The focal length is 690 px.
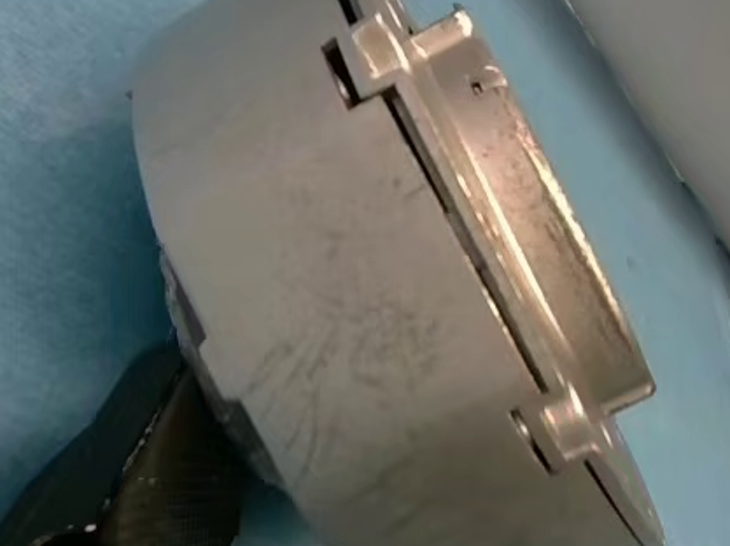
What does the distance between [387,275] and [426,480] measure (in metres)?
0.02

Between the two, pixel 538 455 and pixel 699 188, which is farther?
pixel 699 188

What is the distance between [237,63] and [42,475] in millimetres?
49

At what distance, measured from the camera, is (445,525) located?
0.255ft

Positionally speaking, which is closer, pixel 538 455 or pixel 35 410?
pixel 538 455

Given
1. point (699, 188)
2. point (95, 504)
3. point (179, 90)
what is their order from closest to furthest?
point (95, 504), point (179, 90), point (699, 188)

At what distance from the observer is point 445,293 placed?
7.1 cm

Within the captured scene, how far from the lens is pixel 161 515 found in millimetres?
73

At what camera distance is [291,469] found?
0.08 metres

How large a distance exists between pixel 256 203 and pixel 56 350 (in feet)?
0.14

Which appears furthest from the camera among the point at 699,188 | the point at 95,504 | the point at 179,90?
the point at 699,188

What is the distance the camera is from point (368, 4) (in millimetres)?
76

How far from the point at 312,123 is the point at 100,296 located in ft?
0.16

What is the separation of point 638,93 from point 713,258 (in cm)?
13.4

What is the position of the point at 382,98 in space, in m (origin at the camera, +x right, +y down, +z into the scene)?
(0.002, -0.019, 0.074)

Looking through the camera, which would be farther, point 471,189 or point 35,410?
point 35,410

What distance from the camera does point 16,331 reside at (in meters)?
0.10

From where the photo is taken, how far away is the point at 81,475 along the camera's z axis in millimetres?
68

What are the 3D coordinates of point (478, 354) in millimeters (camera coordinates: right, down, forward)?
(12, 8, 71)

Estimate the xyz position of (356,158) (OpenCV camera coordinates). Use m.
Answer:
(-0.001, -0.012, 0.074)

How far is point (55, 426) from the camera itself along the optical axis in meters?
0.10

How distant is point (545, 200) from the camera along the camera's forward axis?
7.9 cm
